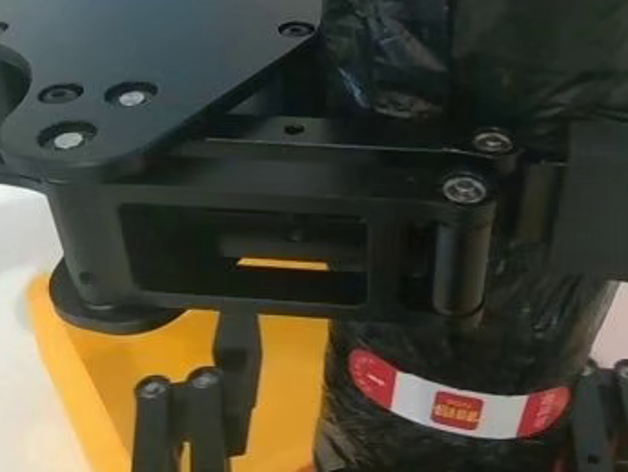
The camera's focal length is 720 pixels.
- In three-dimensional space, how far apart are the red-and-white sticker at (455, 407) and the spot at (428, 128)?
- Roughly 48 millimeters.
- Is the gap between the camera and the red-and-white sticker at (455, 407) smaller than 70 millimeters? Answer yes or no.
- No.
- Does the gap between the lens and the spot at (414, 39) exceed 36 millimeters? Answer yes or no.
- Yes.
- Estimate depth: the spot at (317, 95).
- 97 millimeters or so.
